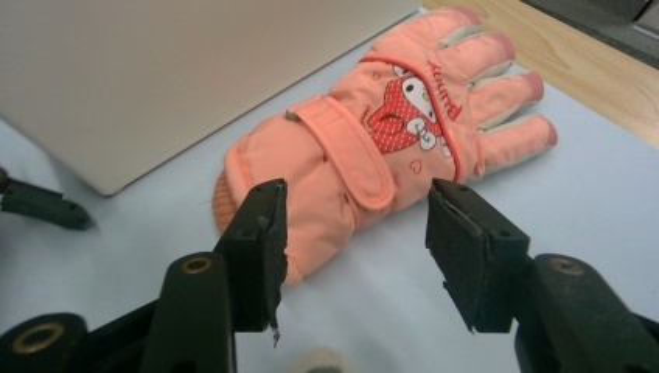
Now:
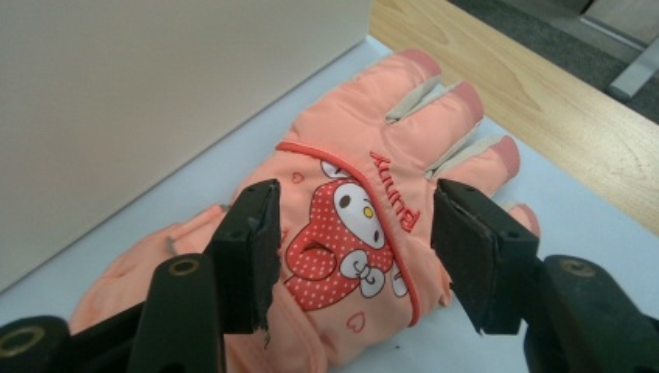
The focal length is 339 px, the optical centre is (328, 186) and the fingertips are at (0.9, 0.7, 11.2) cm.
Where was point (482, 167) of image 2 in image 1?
[512, 85]
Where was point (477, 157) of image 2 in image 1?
[508, 79]
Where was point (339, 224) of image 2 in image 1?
[405, 102]
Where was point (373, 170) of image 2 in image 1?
[429, 72]
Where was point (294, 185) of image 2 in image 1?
[374, 81]
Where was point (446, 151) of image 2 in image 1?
[483, 71]
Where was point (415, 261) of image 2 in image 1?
[458, 139]
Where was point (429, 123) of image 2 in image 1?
[471, 51]
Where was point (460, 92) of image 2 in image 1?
[496, 36]
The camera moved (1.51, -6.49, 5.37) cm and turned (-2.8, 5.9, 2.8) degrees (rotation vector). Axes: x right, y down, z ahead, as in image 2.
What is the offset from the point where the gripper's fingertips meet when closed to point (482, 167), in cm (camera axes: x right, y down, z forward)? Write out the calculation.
In image 1: (512, 85)
Lens distortion: small
With the camera's turn undone = (512, 85) rotated by (2.8, -5.9, -2.8) degrees = (466, 64)
Parallax in y = 64 - 167 = -103 px
Pixels from centre = 64 - 186 = -122 px
Depth = (focal length × move down - pixels from centre × move ahead) / parallax = (339 × (-6.49) - (-122) × 5.37) / (-103) = (-2200.11 - (-655.14)) / (-103) = -1544.97 / (-103) = 15.0 cm
Right of the camera = (x - centre x) × depth / focal length = (482 - 328) × 15.0 / 339 = 6.8 cm
Down from the camera = (y - centre y) × depth / focal length = (167 - 186) × 15.0 / 339 = -0.8 cm
Offset = (right, down, depth) - fingertips = (6.8, -0.8, 15.0) - (0.9, 0.7, 11.2) = (5.9, -1.5, 3.8) cm
Would closing now pinch that exact spot? no
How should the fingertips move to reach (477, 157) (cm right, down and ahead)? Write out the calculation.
In image 1: (508, 79)
Lens distortion: small
With the camera's turn undone = (508, 79) rotated by (2.8, -5.9, -2.8) degrees = (462, 58)
Parallax in y = 58 - 157 = -99 px
Pixels from centre = 58 - 186 = -128 px
Depth = (focal length × move down - pixels from centre × move ahead) / parallax = (339 × (-6.49) - (-128) × 5.37) / (-99) = (-2200.11 - (-687.36)) / (-99) = -1512.75 / (-99) = 15.3 cm
Right of the camera = (x - centre x) × depth / focal length = (477 - 328) × 15.3 / 339 = 6.7 cm
Down from the camera = (y - centre y) × depth / focal length = (157 - 186) × 15.3 / 339 = -1.3 cm
Offset = (right, down, depth) - fingertips = (6.7, -1.3, 15.3) - (0.9, 0.7, 11.2) = (5.8, -2.0, 4.1) cm
Would closing now pinch that exact spot? no
